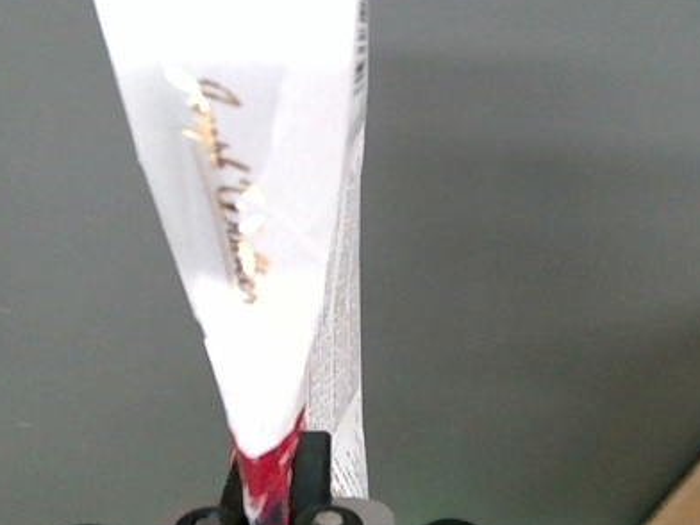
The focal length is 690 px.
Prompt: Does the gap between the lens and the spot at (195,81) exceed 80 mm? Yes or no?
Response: yes

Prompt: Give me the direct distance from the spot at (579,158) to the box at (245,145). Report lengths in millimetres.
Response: The actual distance between the spot at (579,158) and the box at (245,145) is close to 449 mm.

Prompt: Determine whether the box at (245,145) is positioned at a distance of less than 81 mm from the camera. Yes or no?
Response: no

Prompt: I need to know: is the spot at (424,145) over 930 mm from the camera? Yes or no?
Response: no

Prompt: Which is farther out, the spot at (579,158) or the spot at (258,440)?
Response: Comparing the spot at (579,158) with the spot at (258,440), the object at greater depth is the spot at (579,158).

